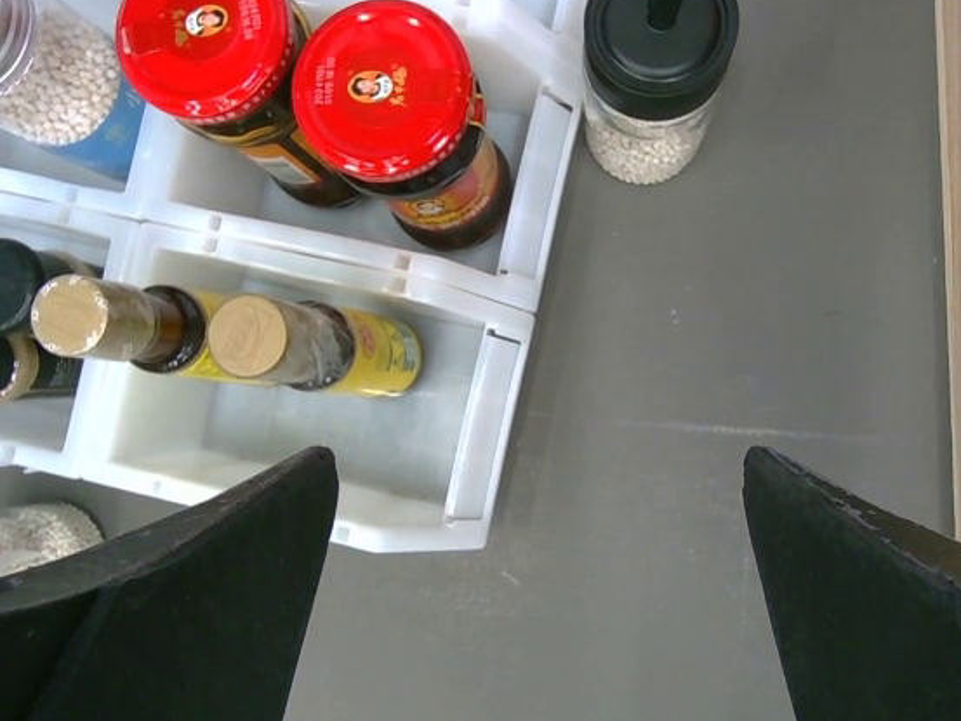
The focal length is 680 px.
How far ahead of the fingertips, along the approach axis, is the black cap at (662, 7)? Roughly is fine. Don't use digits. Eighteen centimetres
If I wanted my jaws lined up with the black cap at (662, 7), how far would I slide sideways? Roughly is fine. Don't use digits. Right by four centimetres
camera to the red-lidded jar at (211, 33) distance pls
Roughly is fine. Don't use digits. Twenty-five centimetres
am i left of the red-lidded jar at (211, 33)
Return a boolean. False
